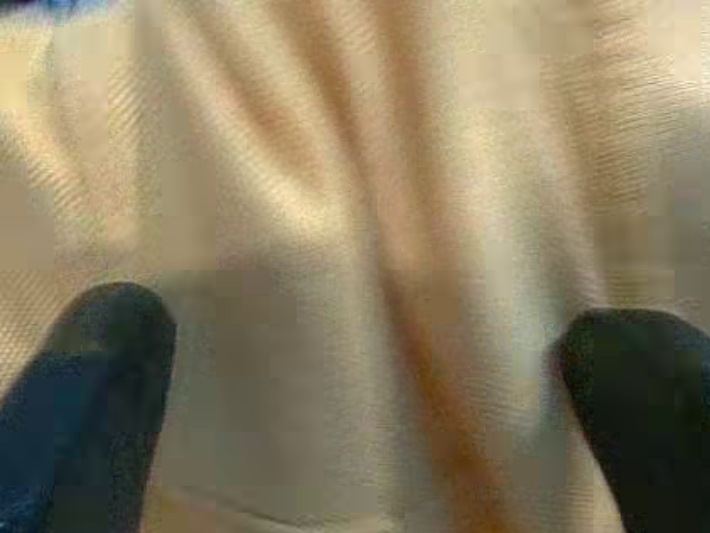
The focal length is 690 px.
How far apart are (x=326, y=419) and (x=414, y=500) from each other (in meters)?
0.020

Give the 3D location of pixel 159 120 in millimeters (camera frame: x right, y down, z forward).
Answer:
(-30, -23, 106)

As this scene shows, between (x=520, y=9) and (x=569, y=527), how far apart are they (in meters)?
0.074

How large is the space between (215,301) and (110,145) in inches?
1.24

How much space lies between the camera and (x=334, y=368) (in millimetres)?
95

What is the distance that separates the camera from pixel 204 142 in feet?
0.334

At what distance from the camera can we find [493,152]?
0.094 m

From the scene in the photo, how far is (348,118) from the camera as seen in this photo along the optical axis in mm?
99

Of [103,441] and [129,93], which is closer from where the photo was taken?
[103,441]

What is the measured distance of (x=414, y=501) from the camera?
0.337 ft

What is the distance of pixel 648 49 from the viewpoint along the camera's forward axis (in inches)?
3.88

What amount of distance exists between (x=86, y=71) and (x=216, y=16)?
2.4cm

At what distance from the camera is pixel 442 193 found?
0.093 meters

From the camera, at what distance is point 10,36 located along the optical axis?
0.114 m

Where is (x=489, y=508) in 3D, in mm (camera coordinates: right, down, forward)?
(21, 37, 104)

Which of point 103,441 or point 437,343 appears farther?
point 437,343

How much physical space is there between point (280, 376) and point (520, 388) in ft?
0.112

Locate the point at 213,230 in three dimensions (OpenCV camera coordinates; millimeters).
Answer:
(-21, -5, 101)

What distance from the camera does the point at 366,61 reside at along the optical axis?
0.098 meters

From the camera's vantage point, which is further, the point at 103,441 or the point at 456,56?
the point at 456,56
